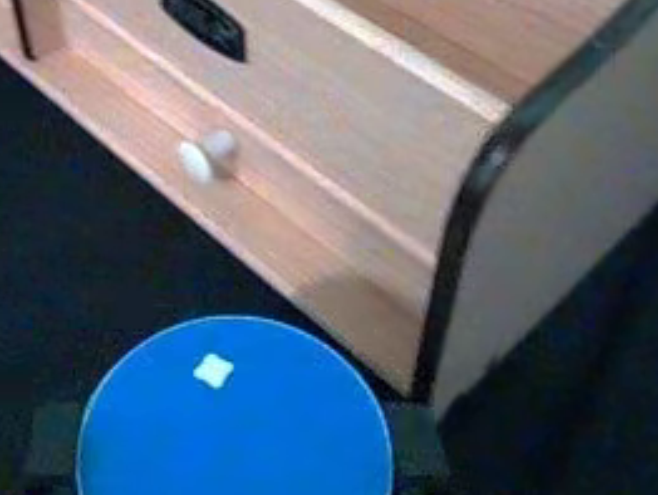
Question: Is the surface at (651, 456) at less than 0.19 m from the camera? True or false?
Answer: false

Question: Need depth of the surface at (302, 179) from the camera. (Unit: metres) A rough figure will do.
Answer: Looks like 0.24 m.

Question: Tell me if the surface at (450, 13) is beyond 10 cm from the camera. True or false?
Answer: true

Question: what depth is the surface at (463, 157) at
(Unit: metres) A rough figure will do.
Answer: Roughly 0.19 m.

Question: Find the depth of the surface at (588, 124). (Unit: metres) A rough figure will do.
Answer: About 0.19 m.

